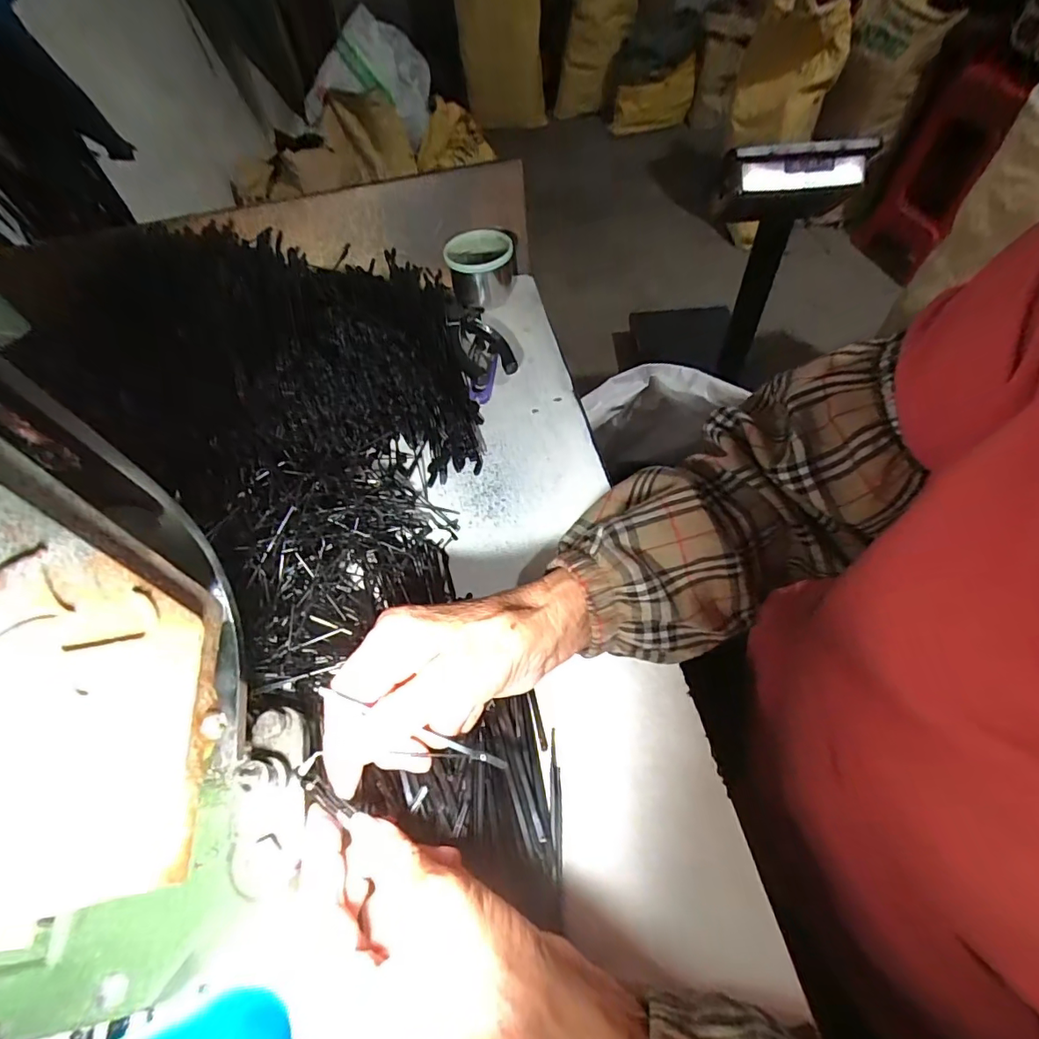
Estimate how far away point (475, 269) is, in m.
0.498
